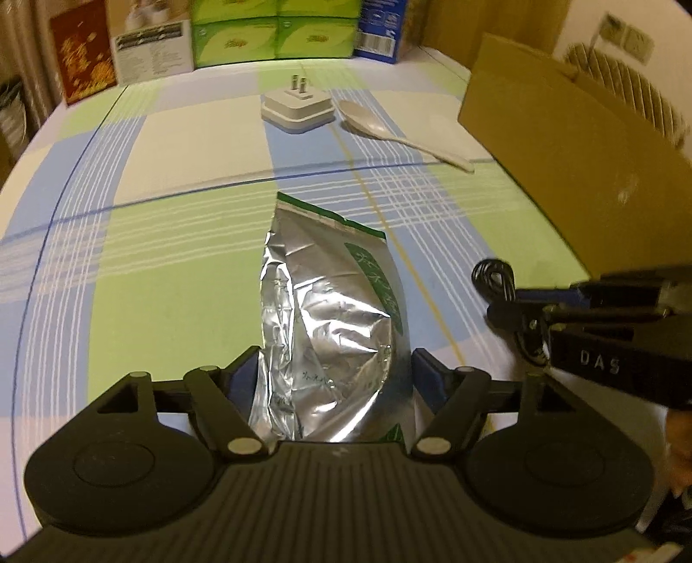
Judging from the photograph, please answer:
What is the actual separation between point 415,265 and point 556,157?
0.184 m

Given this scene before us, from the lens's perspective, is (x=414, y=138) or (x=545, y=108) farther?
(x=414, y=138)

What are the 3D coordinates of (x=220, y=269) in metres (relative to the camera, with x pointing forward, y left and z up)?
(0.200, 0.077, 0.004)

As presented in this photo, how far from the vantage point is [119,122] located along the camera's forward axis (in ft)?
0.990

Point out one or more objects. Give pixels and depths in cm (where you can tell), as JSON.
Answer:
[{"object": "cable", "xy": [492, 275]}, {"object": "silver foil pouch", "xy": [328, 329], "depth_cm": 13.3}, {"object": "checked tablecloth", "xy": [172, 259], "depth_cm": 20.0}]

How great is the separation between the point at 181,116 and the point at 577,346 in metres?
0.415

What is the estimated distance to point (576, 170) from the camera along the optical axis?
0.220m

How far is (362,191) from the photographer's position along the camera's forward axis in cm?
26.0

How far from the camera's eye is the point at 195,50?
0.379 meters

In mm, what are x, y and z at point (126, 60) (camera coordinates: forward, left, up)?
(335, 332, 333)

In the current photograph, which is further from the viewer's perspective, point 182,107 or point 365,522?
point 182,107

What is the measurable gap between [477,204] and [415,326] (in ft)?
0.489

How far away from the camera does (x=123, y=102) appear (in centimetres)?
33.6

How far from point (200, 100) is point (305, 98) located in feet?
0.503

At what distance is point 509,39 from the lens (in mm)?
621

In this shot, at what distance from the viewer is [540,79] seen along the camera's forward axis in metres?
0.221

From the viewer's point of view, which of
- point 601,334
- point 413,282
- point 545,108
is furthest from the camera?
point 545,108

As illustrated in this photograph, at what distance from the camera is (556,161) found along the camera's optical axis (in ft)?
0.789
